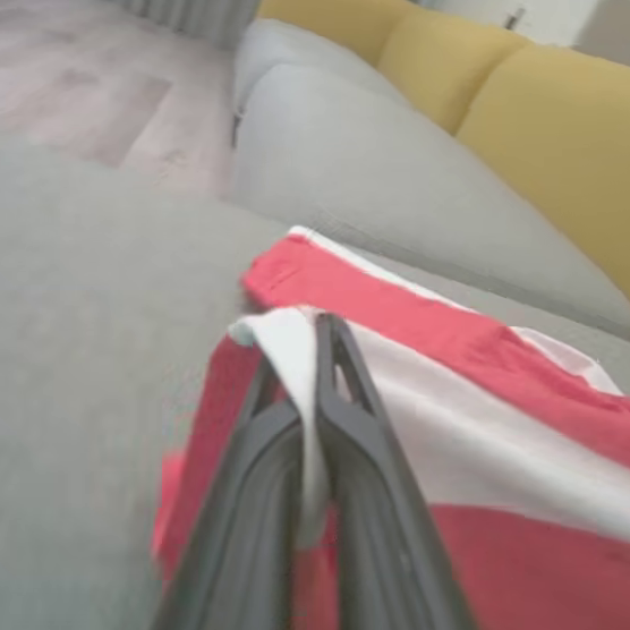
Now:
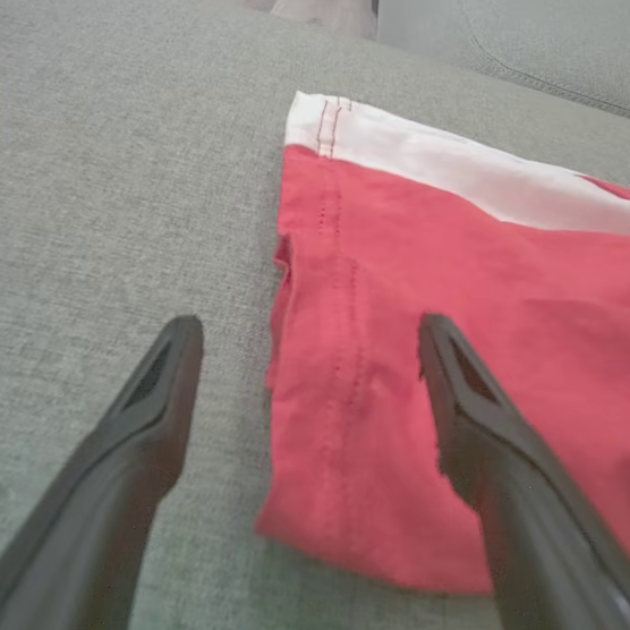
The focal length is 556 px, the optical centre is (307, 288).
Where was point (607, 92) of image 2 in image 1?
[412, 242]
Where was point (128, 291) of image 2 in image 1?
out of view
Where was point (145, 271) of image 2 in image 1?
[13, 416]
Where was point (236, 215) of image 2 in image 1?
[90, 367]
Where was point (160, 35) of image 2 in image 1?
[31, 203]
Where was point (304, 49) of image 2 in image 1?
[156, 216]
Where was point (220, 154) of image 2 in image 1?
[79, 315]
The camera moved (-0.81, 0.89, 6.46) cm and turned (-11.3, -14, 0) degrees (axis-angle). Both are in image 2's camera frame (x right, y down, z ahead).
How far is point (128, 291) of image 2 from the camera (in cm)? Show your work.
Match in image 1: out of view, so can't triangulate
Depth ≈ 14.4 cm
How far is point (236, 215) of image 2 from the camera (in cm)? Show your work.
Match in image 1: (90, 367)
Lens distortion: small
Corrected for the turn = (90, 367) rotated by (11.3, 14, 0) degrees = (237, 255)
Shift in y = 255 − 215 = 40 px
Pixels from centre = 255 − 288 = -33 px
Depth = (focal length × move down − pixels from centre × move ahead) ÷ shift = (556 × 0.89 − (-33) × 6.46) ÷ 40 = (494.84 − (-213.18)) ÷ 40 = 708.02 ÷ 40 = 17.7 cm
